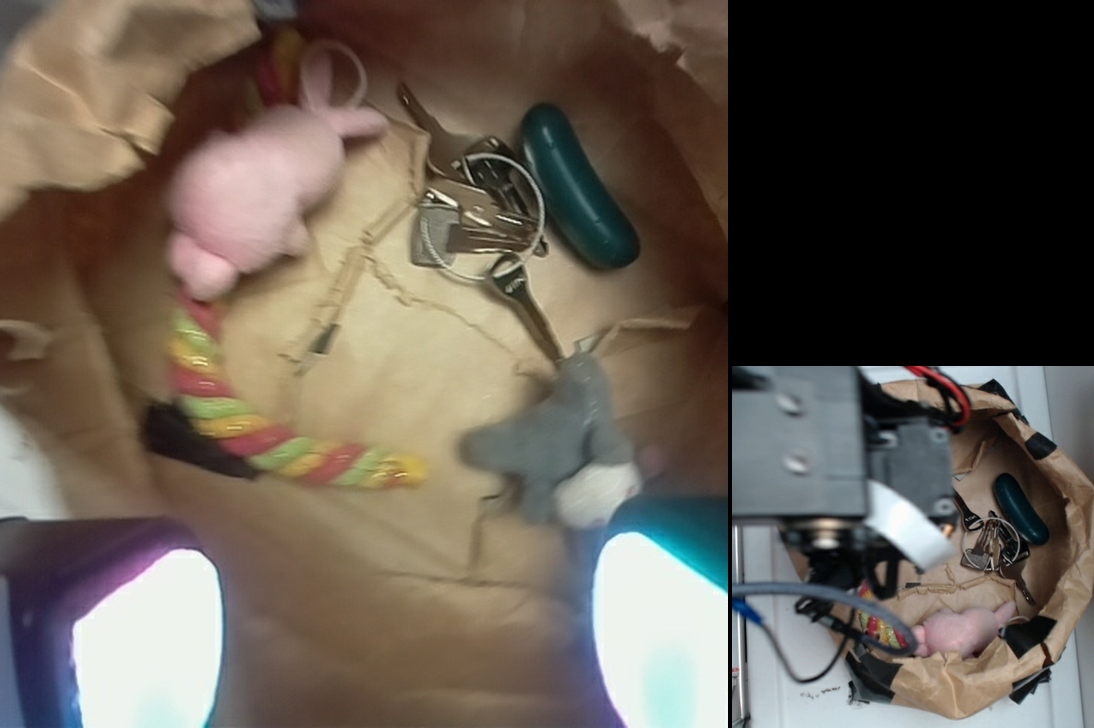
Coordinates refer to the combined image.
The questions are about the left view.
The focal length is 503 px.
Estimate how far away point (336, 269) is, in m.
0.209
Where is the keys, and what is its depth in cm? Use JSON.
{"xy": [474, 212], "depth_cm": 20.8}
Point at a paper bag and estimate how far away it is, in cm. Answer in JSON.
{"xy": [78, 91], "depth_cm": 10.8}
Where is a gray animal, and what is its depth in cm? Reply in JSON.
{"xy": [561, 443], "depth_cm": 18.6}
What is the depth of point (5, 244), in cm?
11.1
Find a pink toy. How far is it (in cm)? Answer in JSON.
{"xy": [250, 188], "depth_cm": 15.7}
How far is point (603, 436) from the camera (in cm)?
18.0
